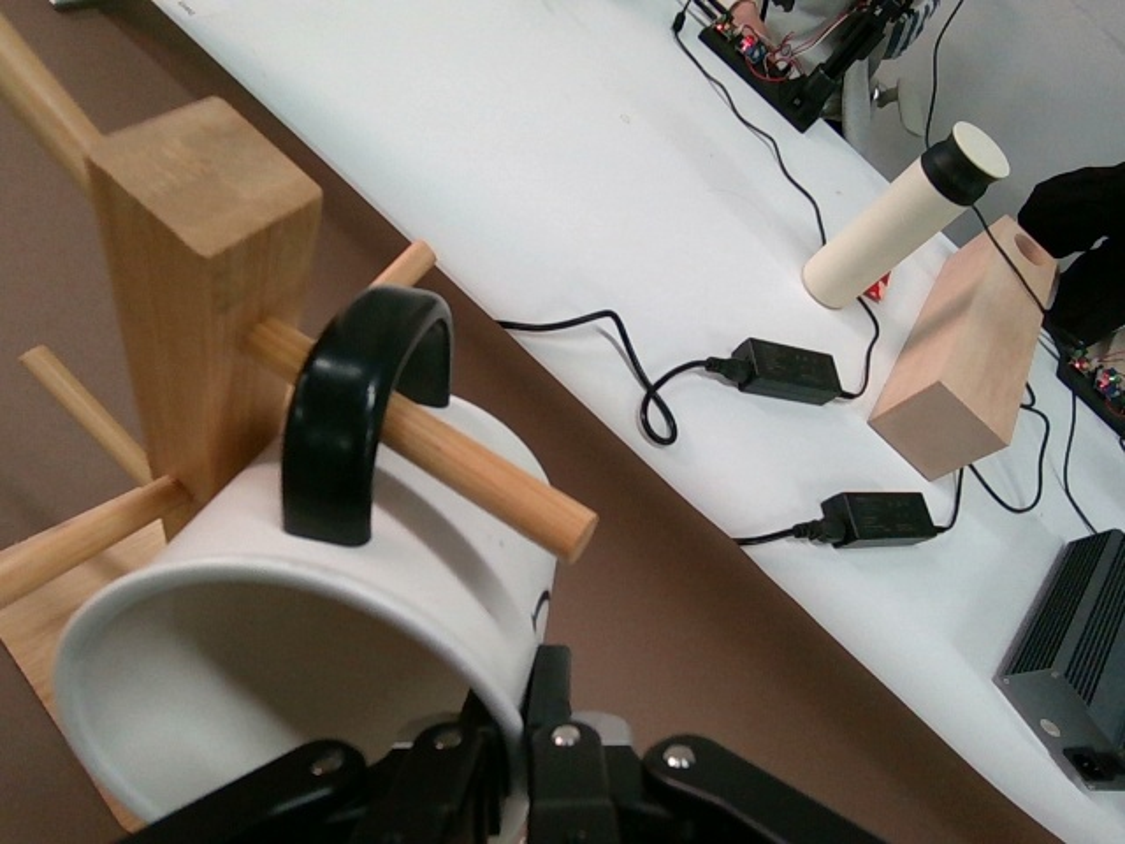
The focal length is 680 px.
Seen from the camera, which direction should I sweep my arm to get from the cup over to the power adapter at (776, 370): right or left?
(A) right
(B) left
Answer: (A)
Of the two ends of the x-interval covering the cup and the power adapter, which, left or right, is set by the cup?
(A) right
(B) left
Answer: (B)
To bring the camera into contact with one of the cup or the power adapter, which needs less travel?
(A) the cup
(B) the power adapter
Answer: (A)
